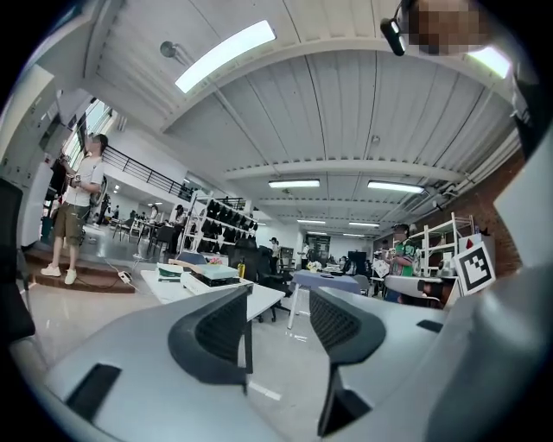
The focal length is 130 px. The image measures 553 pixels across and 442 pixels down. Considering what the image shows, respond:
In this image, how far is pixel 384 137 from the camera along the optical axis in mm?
1470

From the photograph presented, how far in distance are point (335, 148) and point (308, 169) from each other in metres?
0.67

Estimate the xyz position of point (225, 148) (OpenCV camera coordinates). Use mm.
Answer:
(-1156, -1598, 2494)

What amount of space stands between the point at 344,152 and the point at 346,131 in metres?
0.48

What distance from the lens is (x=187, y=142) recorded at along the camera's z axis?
7.562 feet

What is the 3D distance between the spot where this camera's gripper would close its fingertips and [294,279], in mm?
1675

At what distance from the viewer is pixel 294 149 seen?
229.2cm

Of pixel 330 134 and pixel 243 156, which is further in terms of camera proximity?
pixel 243 156

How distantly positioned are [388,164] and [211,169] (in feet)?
12.98

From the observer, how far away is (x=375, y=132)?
1453 millimetres

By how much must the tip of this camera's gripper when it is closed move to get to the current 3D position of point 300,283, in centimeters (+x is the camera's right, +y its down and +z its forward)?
(27.3, 74.2, 148.7)

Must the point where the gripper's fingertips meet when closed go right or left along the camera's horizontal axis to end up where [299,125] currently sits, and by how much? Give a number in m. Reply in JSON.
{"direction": "right", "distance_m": 0.313}

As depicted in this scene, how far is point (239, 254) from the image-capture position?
1.93m

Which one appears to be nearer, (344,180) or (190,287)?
(190,287)

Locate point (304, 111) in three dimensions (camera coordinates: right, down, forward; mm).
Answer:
(361, -1545, 1479)

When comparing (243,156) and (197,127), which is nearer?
(197,127)

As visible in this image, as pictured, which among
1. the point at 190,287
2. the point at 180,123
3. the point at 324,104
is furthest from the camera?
the point at 180,123

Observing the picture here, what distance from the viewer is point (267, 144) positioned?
7.399ft

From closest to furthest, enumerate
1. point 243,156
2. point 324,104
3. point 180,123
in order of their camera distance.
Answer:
point 324,104, point 180,123, point 243,156

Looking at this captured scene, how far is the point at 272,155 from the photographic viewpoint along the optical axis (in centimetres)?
256.7

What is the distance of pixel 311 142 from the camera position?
201.9 centimetres

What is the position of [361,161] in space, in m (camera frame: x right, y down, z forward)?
(1.570, -1.169, 2.099)

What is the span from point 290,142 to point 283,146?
0.17 metres

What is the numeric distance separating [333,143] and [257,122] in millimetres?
1322

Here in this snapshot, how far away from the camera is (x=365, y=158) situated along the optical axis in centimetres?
203.6

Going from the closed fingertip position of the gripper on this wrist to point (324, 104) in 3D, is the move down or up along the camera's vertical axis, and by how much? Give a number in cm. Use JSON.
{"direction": "up", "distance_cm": 158.5}

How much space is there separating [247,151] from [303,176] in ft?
4.77
